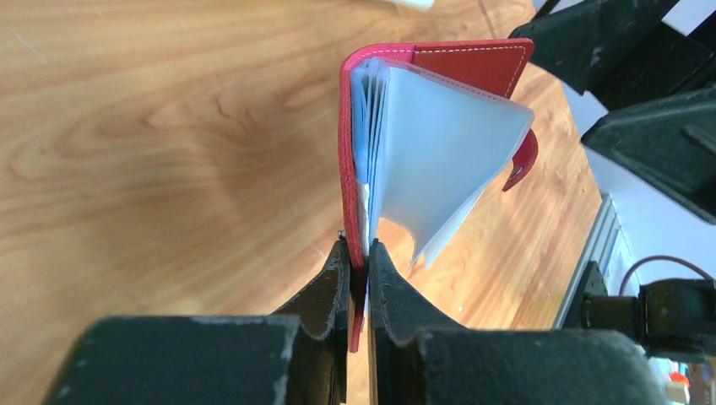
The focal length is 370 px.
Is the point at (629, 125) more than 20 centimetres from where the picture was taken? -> No.
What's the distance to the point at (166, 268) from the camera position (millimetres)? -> 178 millimetres from the camera.
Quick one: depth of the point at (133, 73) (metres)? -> I'd say 0.182 metres.
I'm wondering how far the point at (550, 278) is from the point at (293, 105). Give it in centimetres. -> Around 40.0 centimetres, point to point.
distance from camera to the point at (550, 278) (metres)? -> Estimated at 0.469 metres.
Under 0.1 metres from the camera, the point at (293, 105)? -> No.
